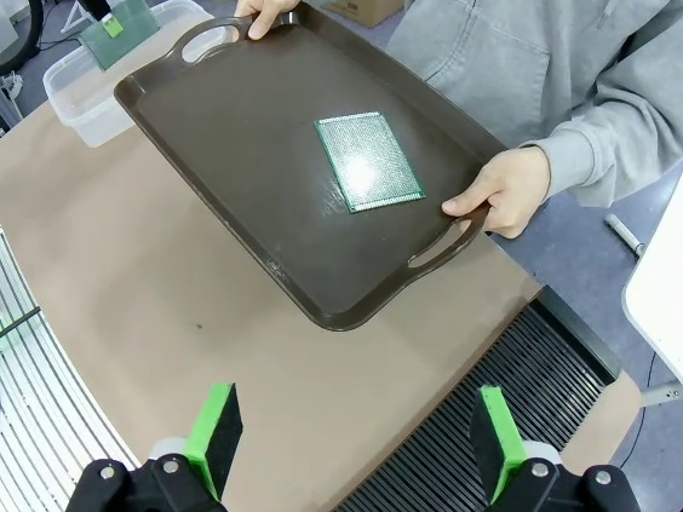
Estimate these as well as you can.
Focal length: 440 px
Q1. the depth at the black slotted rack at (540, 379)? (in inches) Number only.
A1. 22

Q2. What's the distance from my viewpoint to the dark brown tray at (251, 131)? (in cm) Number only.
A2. 49

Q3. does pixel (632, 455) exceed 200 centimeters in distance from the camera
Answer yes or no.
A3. no

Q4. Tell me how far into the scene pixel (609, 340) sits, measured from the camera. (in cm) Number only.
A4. 150

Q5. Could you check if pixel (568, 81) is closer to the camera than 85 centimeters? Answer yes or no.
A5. yes

